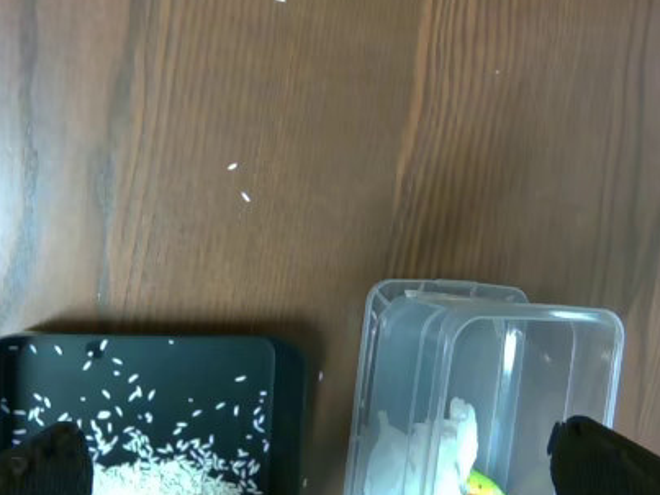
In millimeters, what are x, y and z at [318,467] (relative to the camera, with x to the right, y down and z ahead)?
(-9, 162, 387)

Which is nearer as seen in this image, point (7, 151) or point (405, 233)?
point (7, 151)

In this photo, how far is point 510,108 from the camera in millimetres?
423

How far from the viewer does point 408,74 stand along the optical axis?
38.9cm

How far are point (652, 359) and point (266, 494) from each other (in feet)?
1.243

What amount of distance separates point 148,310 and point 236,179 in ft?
0.335

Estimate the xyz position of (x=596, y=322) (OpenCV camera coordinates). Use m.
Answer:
(0.165, 0.046, 0.331)

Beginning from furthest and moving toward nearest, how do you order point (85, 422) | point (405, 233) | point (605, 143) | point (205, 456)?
point (605, 143)
point (405, 233)
point (205, 456)
point (85, 422)

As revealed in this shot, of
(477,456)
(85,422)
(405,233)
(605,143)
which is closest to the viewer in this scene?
(85,422)

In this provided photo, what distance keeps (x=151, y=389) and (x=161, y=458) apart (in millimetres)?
47

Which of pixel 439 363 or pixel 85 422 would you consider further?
pixel 85 422

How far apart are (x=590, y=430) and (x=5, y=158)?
1.071ft

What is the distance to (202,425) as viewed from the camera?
35.1 cm

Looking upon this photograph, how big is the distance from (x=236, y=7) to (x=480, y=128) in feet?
0.657

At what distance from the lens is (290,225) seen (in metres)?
0.366

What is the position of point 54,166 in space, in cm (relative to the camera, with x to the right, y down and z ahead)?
(-16.4, -4.8, 31.2)

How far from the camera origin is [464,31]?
0.403 metres

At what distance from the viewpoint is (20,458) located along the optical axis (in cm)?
7.8

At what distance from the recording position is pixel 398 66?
15.20 inches

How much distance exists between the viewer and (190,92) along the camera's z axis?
336 mm

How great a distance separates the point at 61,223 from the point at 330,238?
0.567 feet

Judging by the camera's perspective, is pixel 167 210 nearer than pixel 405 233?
Yes

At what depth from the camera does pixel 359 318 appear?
1.279 feet
